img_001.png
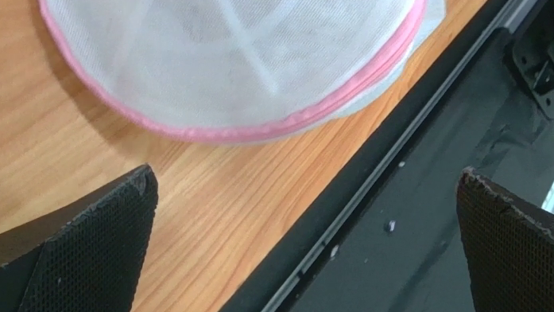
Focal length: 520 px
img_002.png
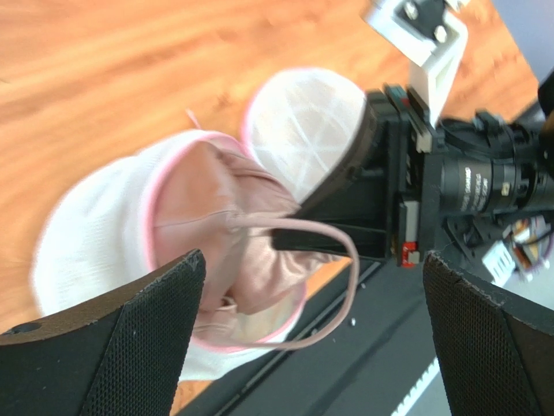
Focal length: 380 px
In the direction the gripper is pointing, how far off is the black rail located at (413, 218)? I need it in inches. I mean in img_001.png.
2.9 inches.
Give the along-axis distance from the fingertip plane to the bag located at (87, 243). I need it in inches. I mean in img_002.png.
2.9 inches.
